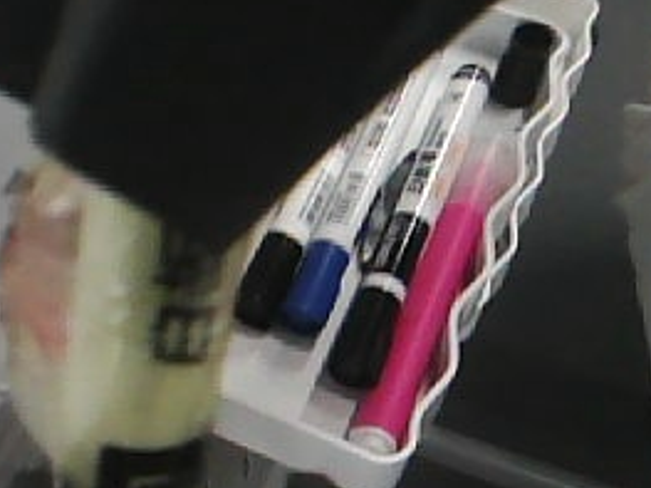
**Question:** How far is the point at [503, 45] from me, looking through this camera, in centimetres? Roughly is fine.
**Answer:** The camera is 52 cm from the point at [503, 45].

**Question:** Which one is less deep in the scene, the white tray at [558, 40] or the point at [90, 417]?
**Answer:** The point at [90, 417] is closest.

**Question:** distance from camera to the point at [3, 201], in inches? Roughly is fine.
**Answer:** Roughly 8 in from the viewpoint.

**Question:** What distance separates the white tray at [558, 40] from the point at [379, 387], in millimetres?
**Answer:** Estimated: 209 mm.

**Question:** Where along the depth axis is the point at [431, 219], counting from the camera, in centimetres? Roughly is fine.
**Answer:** Around 43 cm.

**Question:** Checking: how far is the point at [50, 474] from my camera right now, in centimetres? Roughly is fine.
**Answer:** 12 cm from the camera.

